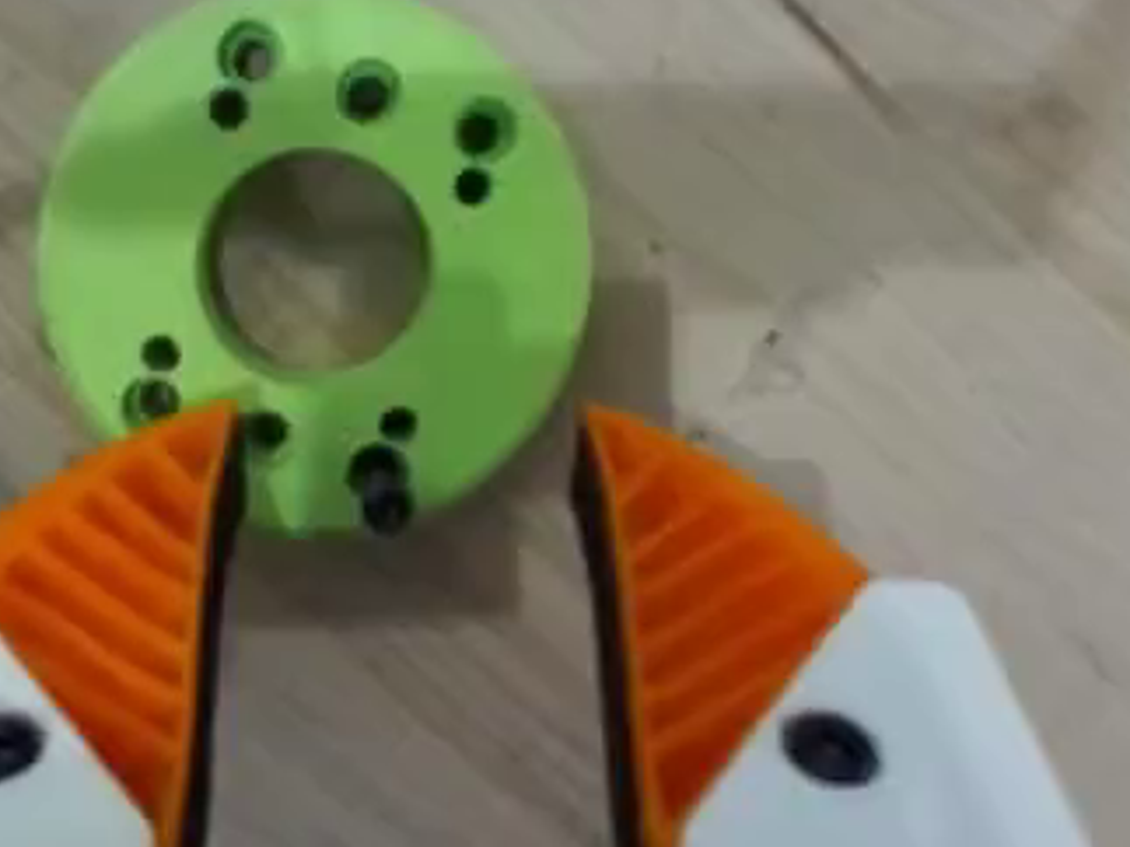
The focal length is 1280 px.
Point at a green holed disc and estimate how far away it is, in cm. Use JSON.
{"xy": [299, 68], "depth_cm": 21.3}
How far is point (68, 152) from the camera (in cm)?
20.2
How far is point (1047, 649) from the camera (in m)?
0.236
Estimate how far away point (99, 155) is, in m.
0.203
